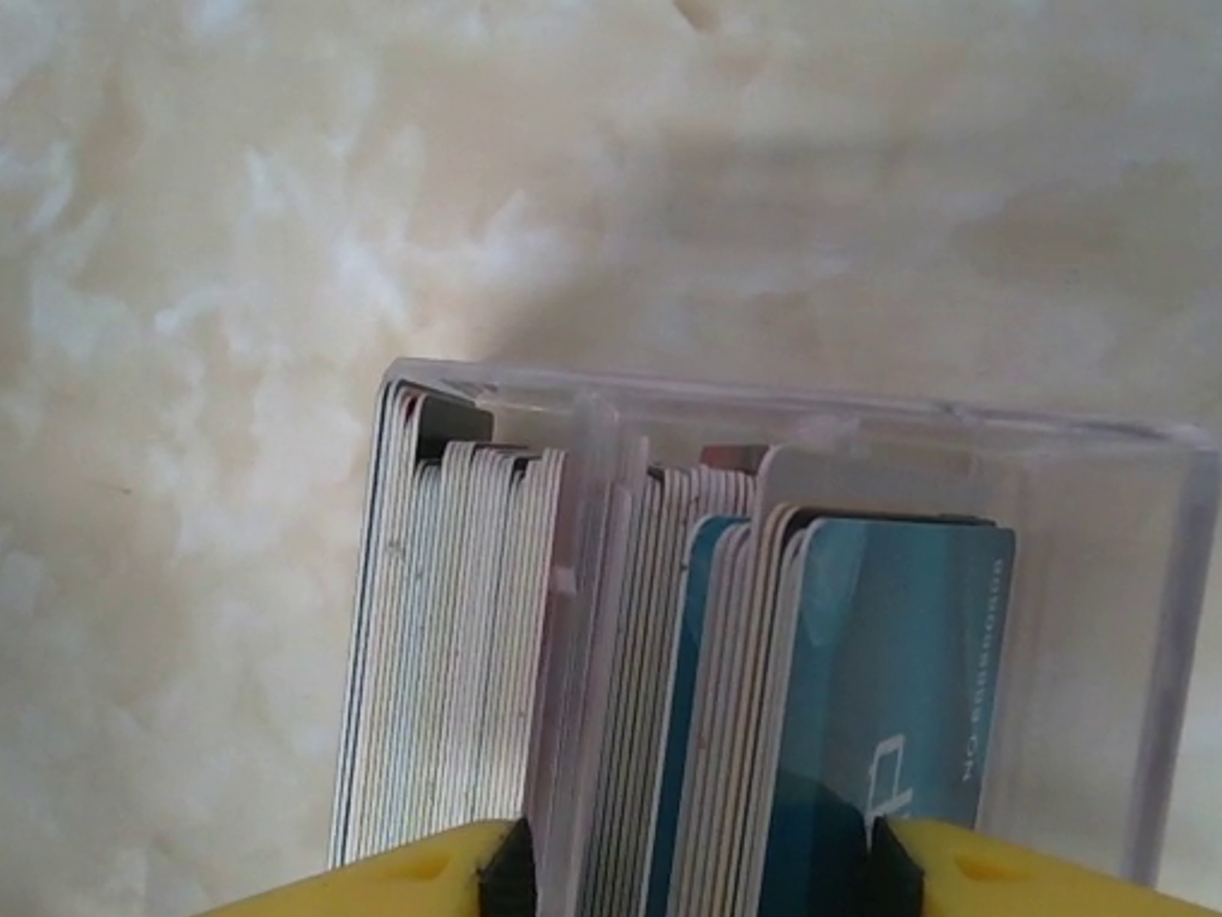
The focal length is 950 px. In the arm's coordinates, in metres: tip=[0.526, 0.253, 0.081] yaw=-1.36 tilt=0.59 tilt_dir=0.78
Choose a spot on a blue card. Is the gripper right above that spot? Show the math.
Blue card: at (901, 601)
Spot straight below the gripper: (714, 855)
Offset right in the picture ≈ 0.017 m
Offset up in the picture ≈ 0.025 m
Picture right, in the arm's axes = (cos(yaw), sin(yaw)) = (cos(-1.36), sin(-1.36)) = (0.209, -0.978)
Picture up, in the arm's axes = (-sin(yaw), cos(yaw)) = (0.978, 0.209)
Move = offset right * picture right + offset up * picture up = 0.017 * (0.209, -0.978) + 0.025 * (0.978, 0.209) = (0.028, -0.011) m
Goal = tip + move = (0.526, 0.253) + (0.028, -0.011) = (0.554, 0.242) m
Distance to move = sqrt(0.028^2 + (-0.011)^2) = 0.030 m
Lined up (within 0.02 m)? 0.030 >= 0.02, so no
